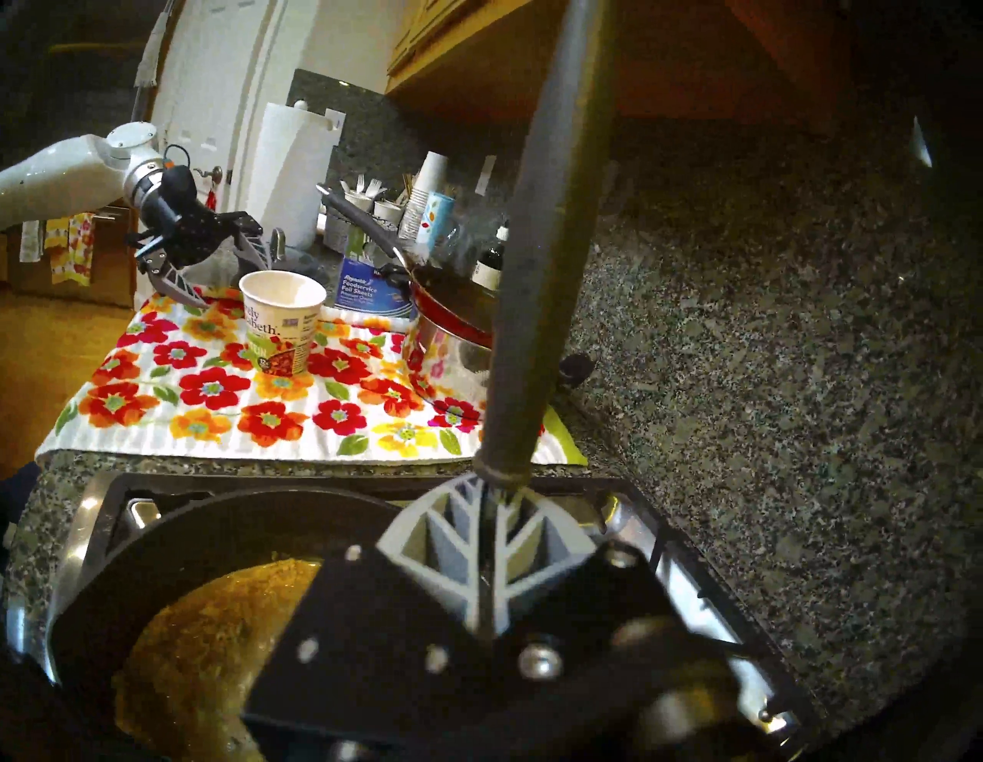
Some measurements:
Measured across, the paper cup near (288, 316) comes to 7 centimetres.
